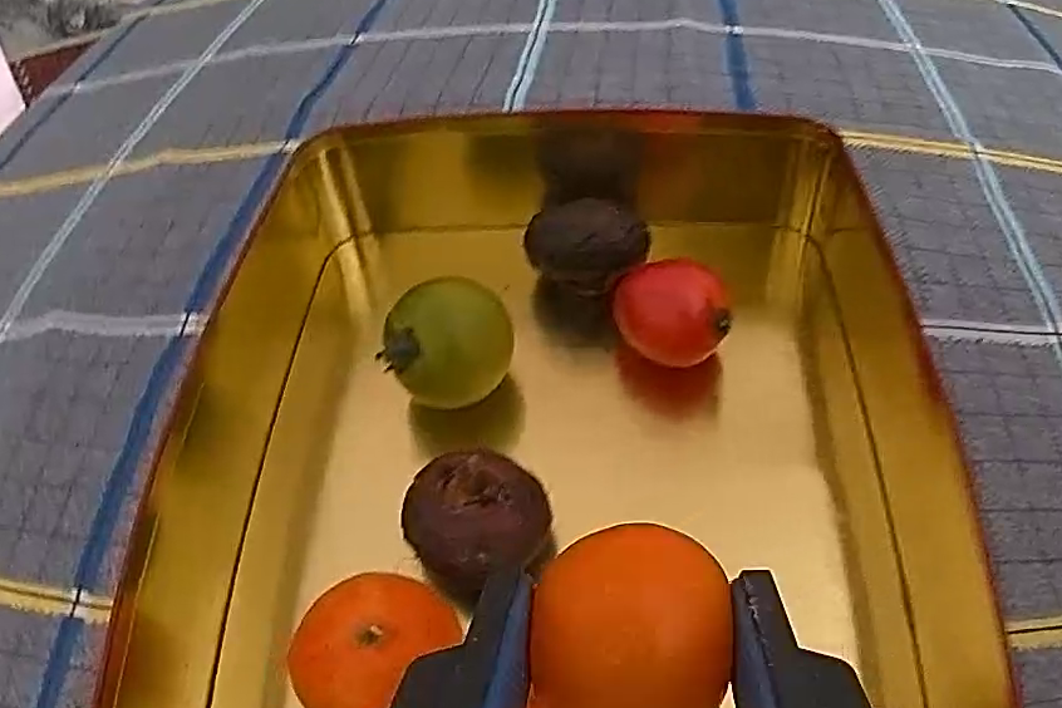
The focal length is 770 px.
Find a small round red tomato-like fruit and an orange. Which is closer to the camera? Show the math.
Small round red tomato-like fruit: pixel (674, 318), depth: about 21.0 cm
Orange: pixel (633, 613), depth: about 10.2 cm
Comparison: 10.2 < 21.0
Answer: orange
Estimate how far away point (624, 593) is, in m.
0.104
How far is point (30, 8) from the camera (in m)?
1.052
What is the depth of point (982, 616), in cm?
13.6
